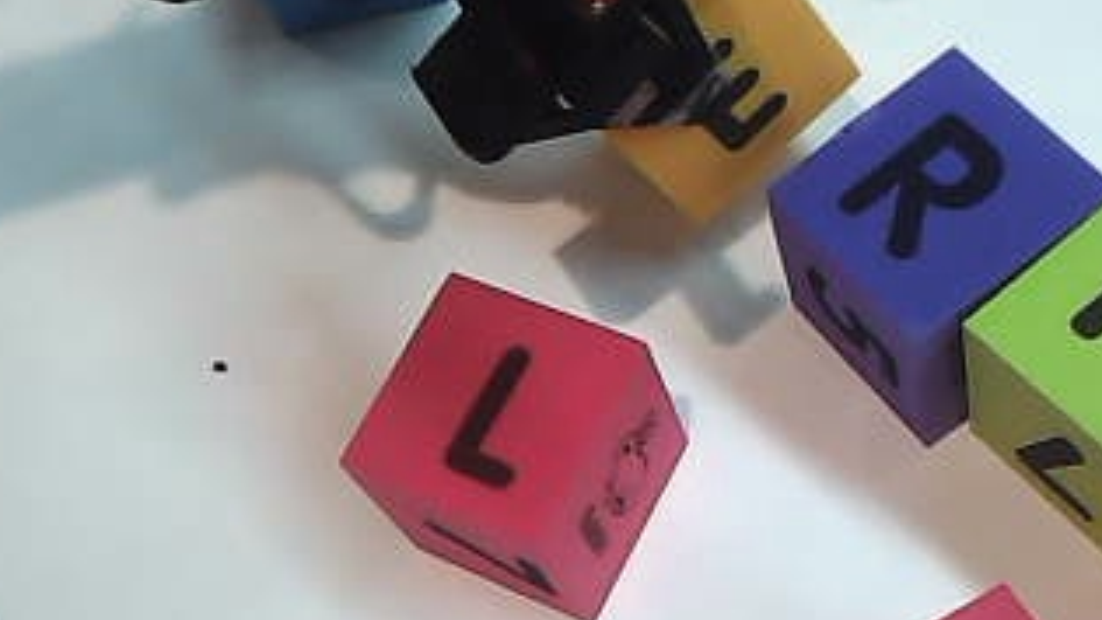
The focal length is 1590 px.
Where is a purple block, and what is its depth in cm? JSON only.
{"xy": [946, 190], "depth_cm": 32.3}
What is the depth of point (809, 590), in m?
0.354
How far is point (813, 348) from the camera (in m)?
0.375
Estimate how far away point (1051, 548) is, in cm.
34.2
